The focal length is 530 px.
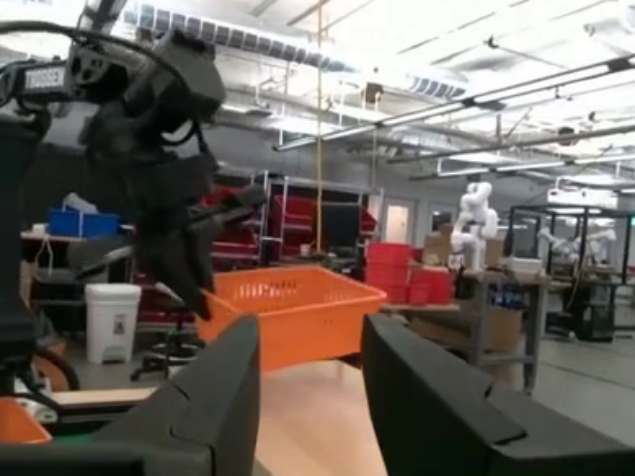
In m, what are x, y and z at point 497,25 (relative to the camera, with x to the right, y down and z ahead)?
(1.367, -1.642, 4.243)

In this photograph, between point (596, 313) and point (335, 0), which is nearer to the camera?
point (335, 0)

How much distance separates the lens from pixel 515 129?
541.4 cm

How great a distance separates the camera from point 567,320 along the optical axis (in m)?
5.63

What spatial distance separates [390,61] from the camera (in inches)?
180.80

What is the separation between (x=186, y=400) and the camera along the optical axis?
66 millimetres

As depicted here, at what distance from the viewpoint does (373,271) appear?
3116mm

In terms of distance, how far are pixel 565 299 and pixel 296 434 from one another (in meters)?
5.81

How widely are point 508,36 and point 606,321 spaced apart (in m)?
3.06

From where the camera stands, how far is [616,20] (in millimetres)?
4118

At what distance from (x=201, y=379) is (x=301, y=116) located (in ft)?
16.71

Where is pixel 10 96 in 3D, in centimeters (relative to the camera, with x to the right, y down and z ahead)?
(-36.0, -16.6, 58.1)

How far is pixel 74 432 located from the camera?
2.111 feet

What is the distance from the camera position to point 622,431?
3.20 metres

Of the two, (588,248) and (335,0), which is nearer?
(335,0)

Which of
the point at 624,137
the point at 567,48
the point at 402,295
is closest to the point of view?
the point at 402,295

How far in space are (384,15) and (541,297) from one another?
94.01 inches

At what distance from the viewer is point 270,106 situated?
4.78m

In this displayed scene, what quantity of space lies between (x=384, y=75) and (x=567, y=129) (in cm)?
205.0

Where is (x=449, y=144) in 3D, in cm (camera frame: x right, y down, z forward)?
(130.7, -94.3, 548.9)

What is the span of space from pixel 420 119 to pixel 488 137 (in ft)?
2.46

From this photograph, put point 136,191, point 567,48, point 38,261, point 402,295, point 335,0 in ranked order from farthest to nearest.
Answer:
point 567,48
point 335,0
point 38,261
point 402,295
point 136,191

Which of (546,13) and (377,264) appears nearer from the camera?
(377,264)
